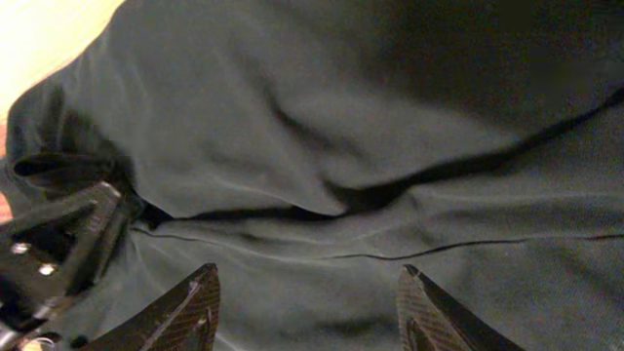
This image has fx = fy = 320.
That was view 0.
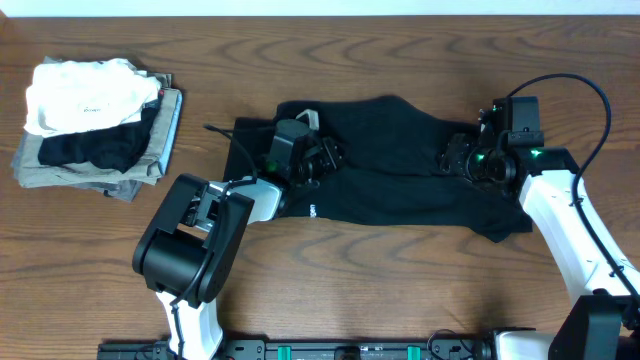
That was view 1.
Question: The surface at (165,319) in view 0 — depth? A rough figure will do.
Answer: 0.06 m

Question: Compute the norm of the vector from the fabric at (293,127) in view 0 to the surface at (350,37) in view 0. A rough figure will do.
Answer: 0.06 m

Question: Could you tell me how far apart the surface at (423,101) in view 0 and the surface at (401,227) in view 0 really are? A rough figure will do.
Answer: 0.07 m

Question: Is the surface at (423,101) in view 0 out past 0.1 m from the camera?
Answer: Yes

